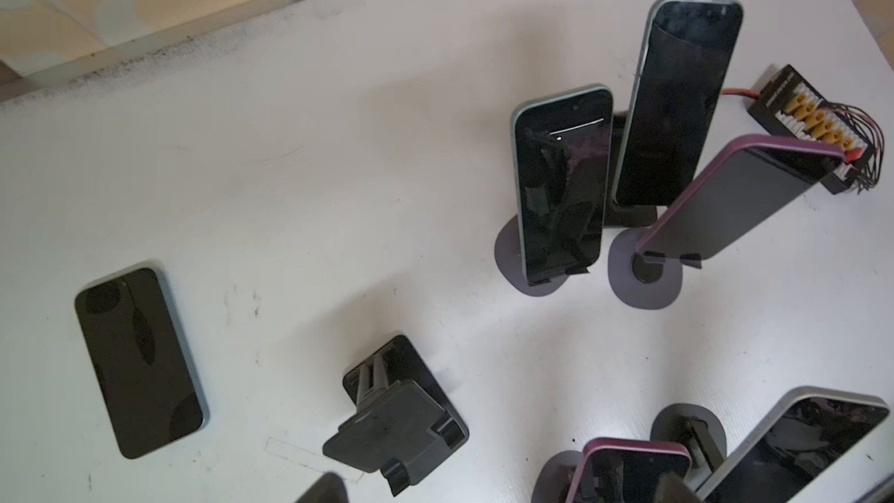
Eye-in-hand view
Compared to the purple-edged phone at 763,169, is the taller dark phone at 140,365 more to the left or to the right in this photo?
A) left B) right
A) left
To put the taller dark phone at 140,365 at the purple-edged phone at 763,169, which way in the frame must it move? Choose up or down.
A) up B) down
A) up
